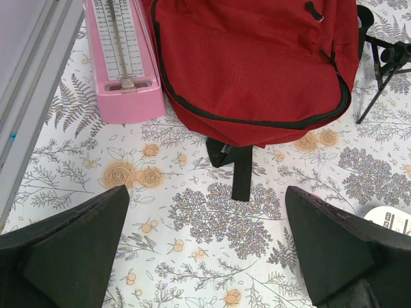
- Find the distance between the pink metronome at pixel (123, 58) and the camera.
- 30 centimetres.
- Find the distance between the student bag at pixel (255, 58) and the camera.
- 39 centimetres.
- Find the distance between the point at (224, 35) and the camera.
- 41 centimetres.
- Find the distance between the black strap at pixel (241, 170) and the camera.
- 39 centimetres.
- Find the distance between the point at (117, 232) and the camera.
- 14 centimetres.
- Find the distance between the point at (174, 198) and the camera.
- 37 centimetres.
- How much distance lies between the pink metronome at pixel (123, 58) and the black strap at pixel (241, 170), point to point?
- 21 centimetres.
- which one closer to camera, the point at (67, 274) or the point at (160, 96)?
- The point at (67, 274).
